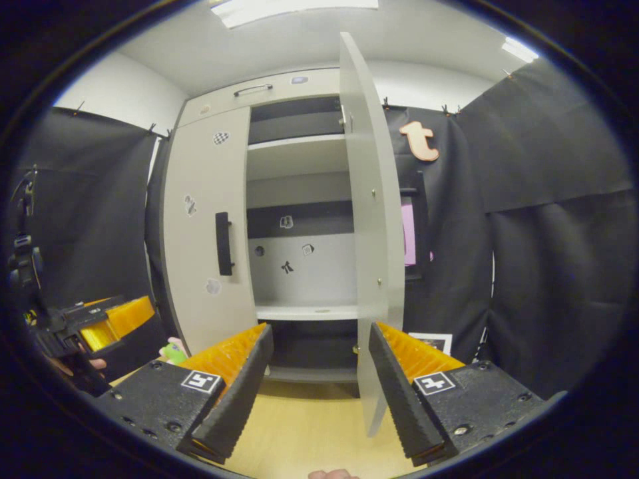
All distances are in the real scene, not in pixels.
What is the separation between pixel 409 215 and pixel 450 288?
0.448 m

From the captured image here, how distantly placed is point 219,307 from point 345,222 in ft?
1.676

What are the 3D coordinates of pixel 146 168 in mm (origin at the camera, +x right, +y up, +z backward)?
(-836, 397, -731)

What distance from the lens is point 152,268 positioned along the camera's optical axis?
83.6 centimetres

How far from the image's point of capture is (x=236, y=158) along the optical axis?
1.397 ft

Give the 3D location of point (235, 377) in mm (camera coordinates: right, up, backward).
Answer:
(-40, -73, -75)

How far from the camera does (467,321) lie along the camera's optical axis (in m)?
0.845

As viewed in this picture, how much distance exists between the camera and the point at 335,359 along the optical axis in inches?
20.62

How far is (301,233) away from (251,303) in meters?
0.391

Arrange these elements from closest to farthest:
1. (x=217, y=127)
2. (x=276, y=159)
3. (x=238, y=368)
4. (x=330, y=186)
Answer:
(x=238, y=368) < (x=217, y=127) < (x=276, y=159) < (x=330, y=186)

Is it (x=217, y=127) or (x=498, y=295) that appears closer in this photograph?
(x=217, y=127)

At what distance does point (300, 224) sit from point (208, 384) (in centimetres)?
71.4

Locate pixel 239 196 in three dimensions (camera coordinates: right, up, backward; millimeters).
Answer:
(-168, 104, -423)

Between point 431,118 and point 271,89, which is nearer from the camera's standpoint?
point 271,89

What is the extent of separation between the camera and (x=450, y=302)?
860 mm

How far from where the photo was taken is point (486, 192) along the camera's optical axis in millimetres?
817

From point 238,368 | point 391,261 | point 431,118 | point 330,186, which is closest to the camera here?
point 238,368

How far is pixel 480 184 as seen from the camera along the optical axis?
0.847m

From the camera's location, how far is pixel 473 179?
868 mm

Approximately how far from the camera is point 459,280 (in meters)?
0.855

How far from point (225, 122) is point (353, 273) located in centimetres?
67.1

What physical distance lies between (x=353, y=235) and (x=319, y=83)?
57.4 cm

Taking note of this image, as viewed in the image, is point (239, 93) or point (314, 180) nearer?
point (239, 93)
